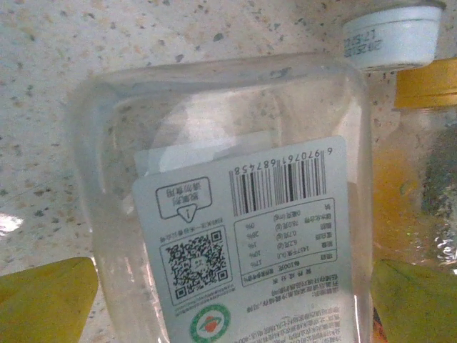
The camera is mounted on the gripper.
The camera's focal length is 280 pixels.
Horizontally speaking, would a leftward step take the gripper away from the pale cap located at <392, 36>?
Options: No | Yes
Yes

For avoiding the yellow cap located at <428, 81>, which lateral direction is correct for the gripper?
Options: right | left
left

